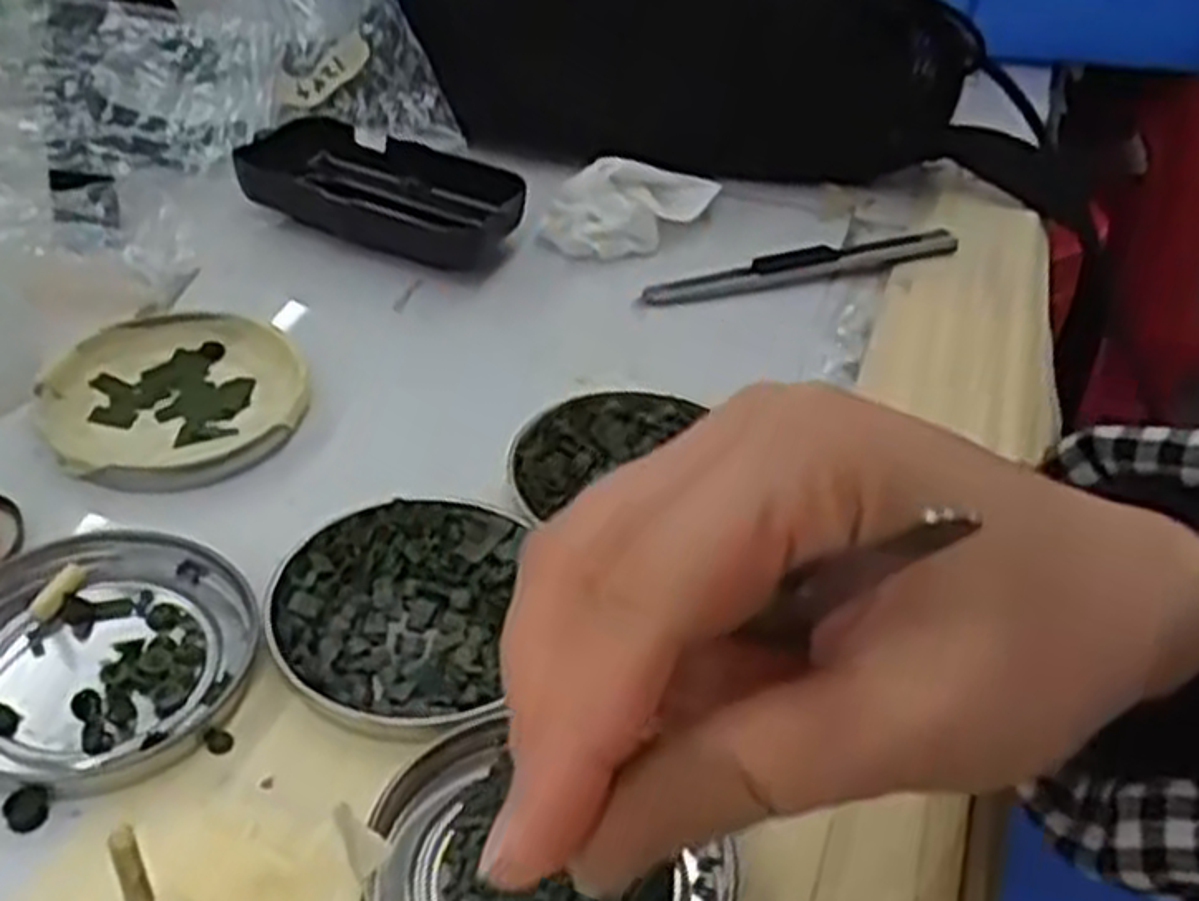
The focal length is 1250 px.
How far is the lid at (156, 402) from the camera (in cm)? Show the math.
Edges: (36, 425), (308, 375)
Actual span ≈ 8.7 cm
Span in pixels = sqrt((308 - 36)^2 + (425 - 375)^2) = 277 px
Depth = focal length * actual span / span in pixels = 1250 * 8.7 / 277 = 39.3 cm
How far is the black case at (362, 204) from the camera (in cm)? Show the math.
Edges: (236, 149), (513, 230)
Actual span ≈ 11.2 cm
Span in pixels = sqrt((513 - 236)^2 + (230 - 149)^2) = 289 px
Depth = focal length * actual span / span in pixels = 1250 * 11.2 / 289 = 48.4 cm
